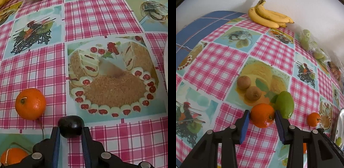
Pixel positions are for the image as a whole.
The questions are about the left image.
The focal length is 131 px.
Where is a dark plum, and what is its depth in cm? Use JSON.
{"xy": [70, 126], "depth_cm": 12.1}
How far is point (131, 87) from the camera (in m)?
0.138
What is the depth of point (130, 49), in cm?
15.3
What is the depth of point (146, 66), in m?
0.140
